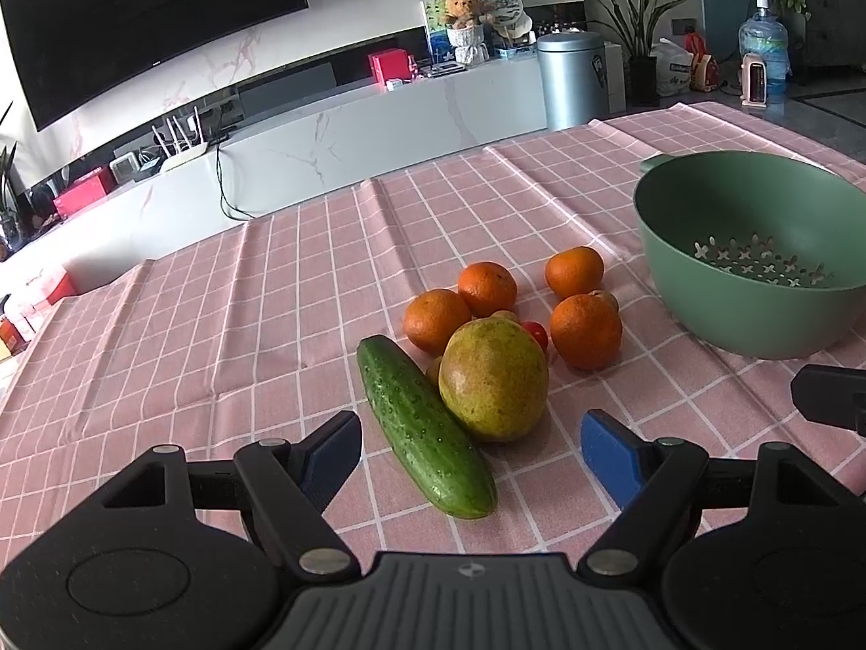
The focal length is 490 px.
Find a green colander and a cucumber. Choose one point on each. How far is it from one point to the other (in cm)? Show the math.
Green colander: pixel (763, 252), depth ≈ 36.5 cm
Cucumber: pixel (426, 426), depth ≈ 24.9 cm
Difference in the image plane ≈ 29.6 cm
Depth difference = 36.5 − 24.9 = 11.6 cm
Total distance = √(difference in the image plane² + depth difference²) = √(29.6² + 11.6²) = 31.8 cm
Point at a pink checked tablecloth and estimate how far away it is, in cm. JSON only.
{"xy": [206, 324], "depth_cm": 43.1}
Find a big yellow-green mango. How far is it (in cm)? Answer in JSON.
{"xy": [493, 380], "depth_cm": 24.2}
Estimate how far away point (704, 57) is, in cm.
196.7
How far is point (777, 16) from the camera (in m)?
1.938
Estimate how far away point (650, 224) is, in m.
0.333
